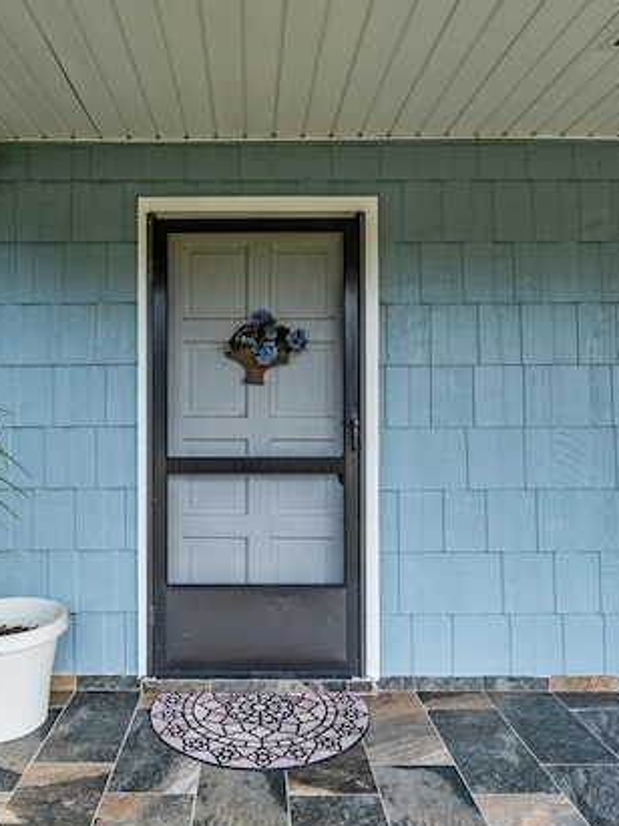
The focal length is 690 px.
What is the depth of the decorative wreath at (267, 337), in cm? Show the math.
Edge pixels: (238, 325), (295, 355)
Actual size ≈ 28.0 cm
Apparent size = √((295 − 238)² + (355 − 325)²) = 64 px
Depth = focal length × actual size ÷ apparent size = 690 × 28.0 ÷ 64 = 301.9 cm
